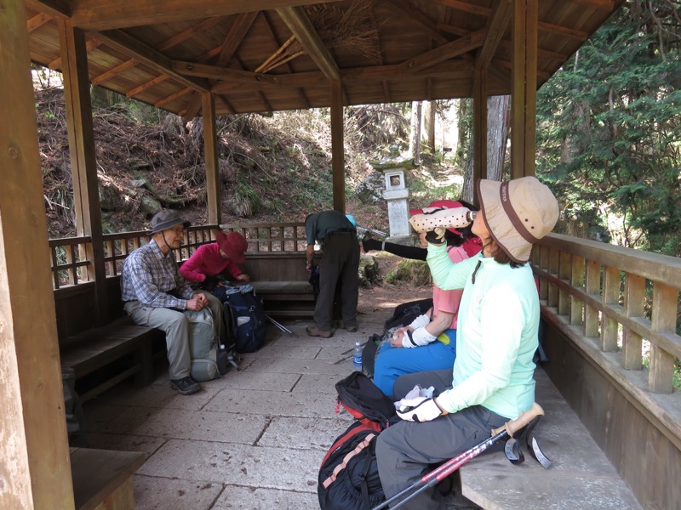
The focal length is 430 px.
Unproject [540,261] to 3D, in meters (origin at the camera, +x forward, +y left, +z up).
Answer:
(2.81, -1.30, -0.04)

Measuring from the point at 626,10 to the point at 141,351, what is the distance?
959cm

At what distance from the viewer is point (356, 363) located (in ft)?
11.5

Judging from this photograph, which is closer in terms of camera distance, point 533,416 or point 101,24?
point 533,416

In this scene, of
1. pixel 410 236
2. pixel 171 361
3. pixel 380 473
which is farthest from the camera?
pixel 410 236

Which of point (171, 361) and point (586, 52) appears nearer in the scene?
point (171, 361)

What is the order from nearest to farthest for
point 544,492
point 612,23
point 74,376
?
1. point 544,492
2. point 74,376
3. point 612,23

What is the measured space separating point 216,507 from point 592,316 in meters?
1.97

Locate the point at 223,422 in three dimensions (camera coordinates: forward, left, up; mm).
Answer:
(2967, 801, -1150)

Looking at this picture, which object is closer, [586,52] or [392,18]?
[392,18]

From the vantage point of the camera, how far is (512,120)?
3281 millimetres

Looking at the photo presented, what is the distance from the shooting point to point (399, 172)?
1014 centimetres

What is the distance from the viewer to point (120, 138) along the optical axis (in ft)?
34.6

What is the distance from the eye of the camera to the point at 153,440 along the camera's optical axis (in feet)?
9.09

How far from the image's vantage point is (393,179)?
10.4 metres

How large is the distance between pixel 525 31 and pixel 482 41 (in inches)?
59.1

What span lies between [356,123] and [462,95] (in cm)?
1200

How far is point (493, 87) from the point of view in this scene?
6.02m

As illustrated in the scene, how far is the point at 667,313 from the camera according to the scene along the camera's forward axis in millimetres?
1321

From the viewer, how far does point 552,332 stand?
245 cm

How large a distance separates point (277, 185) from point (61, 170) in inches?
231

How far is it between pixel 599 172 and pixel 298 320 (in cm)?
691

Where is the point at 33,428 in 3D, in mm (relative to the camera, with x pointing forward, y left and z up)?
(1056, 747, -424)
